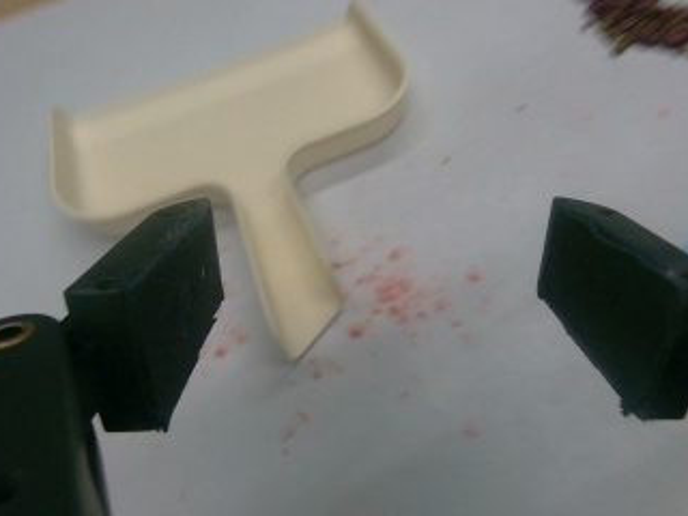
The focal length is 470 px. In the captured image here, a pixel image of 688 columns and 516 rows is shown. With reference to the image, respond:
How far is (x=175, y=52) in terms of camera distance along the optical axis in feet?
1.048

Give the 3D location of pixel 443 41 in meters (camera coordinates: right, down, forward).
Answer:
(0.062, -0.133, 0.286)

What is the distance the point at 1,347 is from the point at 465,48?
11.18 inches

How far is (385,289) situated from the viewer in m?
0.195

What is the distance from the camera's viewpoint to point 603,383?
162 millimetres

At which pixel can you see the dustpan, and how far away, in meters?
(244,151), 0.256 meters

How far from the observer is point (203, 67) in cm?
30.5

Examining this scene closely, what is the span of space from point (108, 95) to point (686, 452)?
348 millimetres

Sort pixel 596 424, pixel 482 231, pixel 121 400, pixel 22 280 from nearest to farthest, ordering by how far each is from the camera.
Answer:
pixel 121 400
pixel 596 424
pixel 482 231
pixel 22 280

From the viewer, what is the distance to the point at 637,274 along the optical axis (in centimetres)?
7.6

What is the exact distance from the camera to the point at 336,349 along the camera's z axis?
184 millimetres

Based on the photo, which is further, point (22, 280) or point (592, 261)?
point (22, 280)

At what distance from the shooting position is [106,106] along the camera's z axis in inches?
11.67

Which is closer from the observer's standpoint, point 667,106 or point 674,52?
point 667,106

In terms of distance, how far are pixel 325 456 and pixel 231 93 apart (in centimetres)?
21.9

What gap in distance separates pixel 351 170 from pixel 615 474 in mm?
166

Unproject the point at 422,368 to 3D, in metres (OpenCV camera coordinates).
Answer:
(0.029, 0.042, 0.174)

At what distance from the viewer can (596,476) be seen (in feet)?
0.481
